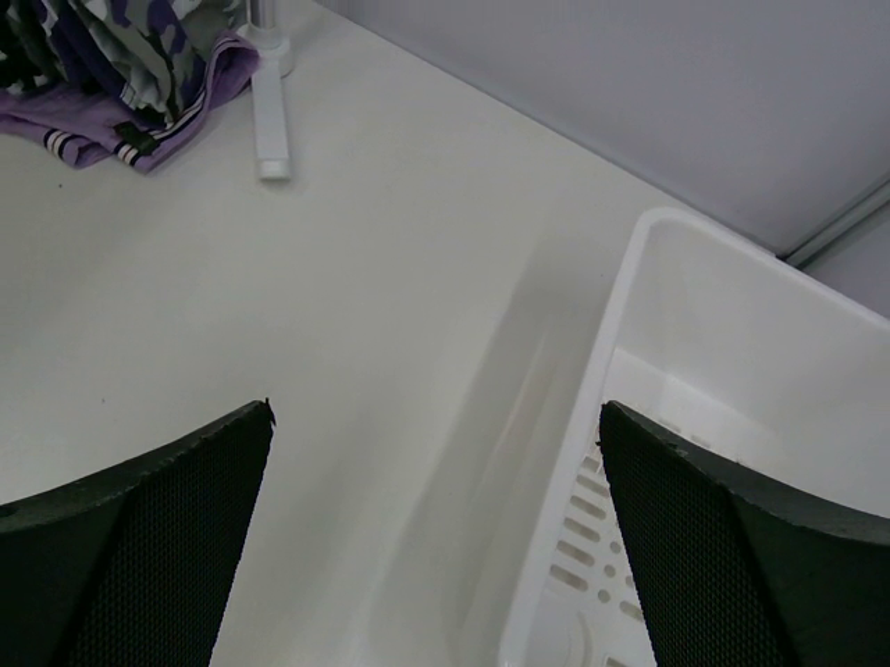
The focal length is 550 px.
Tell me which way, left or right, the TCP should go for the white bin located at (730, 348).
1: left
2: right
2: right
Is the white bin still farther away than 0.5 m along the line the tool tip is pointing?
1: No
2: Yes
1: No
